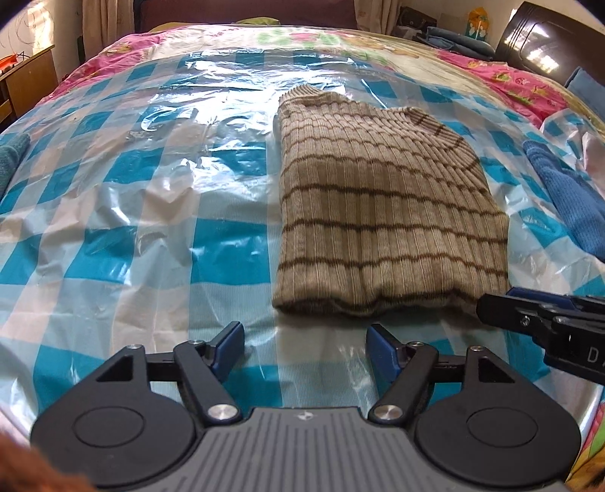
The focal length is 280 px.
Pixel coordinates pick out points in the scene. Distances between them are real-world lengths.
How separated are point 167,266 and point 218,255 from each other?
38 mm

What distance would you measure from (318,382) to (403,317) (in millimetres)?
70

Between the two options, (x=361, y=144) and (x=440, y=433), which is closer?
(x=440, y=433)

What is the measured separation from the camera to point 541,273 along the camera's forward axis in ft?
0.67

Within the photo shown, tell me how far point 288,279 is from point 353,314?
4.8 cm

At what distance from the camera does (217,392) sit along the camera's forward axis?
6.8cm

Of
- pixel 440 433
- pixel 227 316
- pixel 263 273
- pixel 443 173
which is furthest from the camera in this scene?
pixel 443 173

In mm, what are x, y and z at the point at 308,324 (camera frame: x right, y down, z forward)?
(2, 37, 170)

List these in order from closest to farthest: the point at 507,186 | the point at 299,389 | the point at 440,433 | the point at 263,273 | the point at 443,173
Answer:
the point at 440,433
the point at 299,389
the point at 263,273
the point at 443,173
the point at 507,186

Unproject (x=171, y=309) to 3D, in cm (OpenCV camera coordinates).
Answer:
(-8.6, 2.9, 16.6)

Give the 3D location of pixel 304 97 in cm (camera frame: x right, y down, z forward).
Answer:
(-0.1, -19.3, 28.7)

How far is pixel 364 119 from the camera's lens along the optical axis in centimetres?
26.4

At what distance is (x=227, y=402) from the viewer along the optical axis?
0.07 metres

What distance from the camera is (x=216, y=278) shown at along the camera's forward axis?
18.2 centimetres

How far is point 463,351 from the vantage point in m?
0.16

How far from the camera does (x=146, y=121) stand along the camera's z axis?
28.1 cm

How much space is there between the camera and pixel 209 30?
699 millimetres

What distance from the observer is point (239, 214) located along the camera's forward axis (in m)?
0.22

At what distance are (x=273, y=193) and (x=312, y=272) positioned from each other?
0.10 meters

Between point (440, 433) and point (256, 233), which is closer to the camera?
point (440, 433)

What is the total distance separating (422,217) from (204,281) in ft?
0.51

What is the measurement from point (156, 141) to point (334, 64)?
38.2 cm

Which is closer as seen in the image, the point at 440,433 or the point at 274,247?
the point at 440,433
